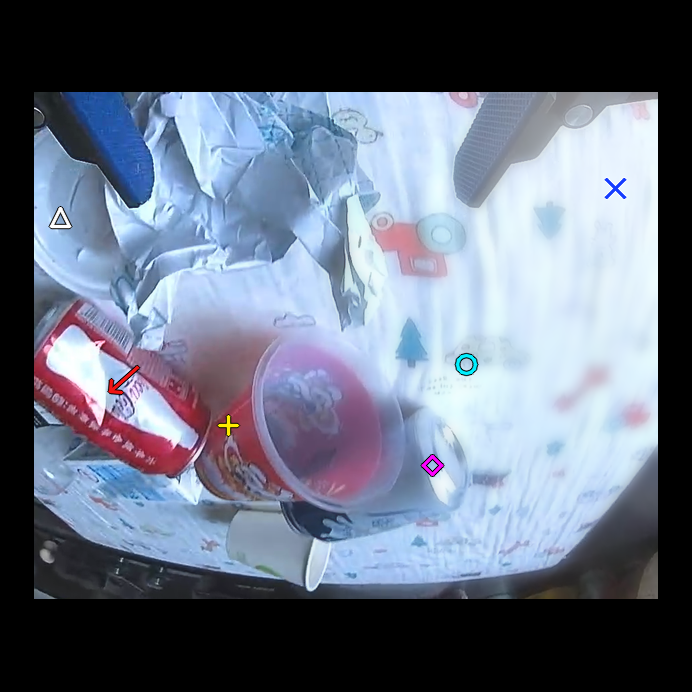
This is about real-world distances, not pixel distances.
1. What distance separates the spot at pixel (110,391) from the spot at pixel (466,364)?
Roughly 7.6 inches.
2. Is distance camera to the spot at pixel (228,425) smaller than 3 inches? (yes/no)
No.
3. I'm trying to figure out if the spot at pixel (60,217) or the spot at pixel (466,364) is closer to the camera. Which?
The spot at pixel (60,217).
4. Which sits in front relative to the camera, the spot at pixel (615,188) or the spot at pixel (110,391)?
The spot at pixel (615,188).
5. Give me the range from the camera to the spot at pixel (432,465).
Roughly 8.3 inches.
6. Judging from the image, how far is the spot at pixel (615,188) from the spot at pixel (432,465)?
Roughly 6.6 inches.
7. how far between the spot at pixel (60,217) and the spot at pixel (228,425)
Roughly 5.5 inches.
